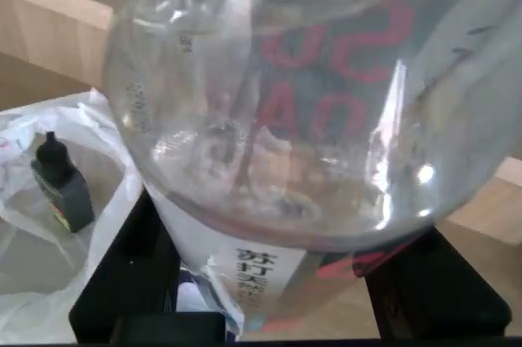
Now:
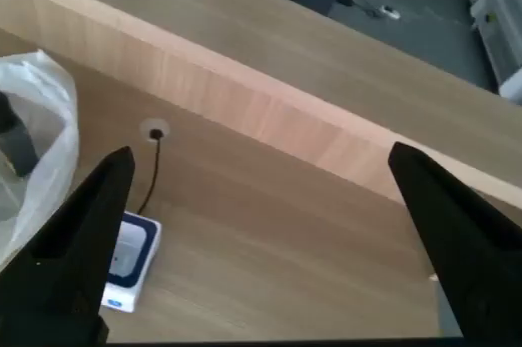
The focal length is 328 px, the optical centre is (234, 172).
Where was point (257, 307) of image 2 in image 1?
out of view
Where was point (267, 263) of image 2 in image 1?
[357, 318]
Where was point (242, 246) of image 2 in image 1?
[328, 299]
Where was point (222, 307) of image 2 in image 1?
out of view
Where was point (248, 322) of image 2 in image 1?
out of view
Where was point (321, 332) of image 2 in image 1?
out of view
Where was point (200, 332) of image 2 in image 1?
out of view
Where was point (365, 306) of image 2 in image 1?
out of view
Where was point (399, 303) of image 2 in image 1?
out of view
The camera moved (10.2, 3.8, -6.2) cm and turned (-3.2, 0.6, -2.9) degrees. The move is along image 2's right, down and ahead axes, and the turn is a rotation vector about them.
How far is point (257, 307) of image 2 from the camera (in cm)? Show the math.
In image 1: out of view, so can't triangulate
Estimated depth ≈ 47.9 cm
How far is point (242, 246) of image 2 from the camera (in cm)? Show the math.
In image 1: (328, 299)
Lens distortion: small
Without the rotation = (328, 299) rotated by (3.2, -0.6, 2.9) degrees = (317, 282)
Shift in x = 317 − 242 = 75 px
Pixels from centre = 317 − 234 = 83 px
Depth = (focal length × move right − pixels from centre × move ahead) ÷ shift = (328 × 10.2 − 83 × (-6.2)) ÷ 75 = (3345.6 − (-514.6)) ÷ 75 = 3860.2 ÷ 75 = 51.5 cm
